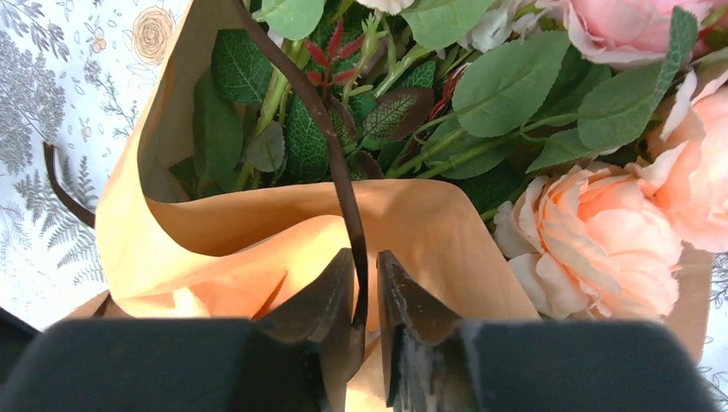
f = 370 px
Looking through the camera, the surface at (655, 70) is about 112 millimetres away.
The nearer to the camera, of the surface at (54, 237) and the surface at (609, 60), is the surface at (609, 60).
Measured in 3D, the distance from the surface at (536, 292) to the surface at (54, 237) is 360 millimetres.
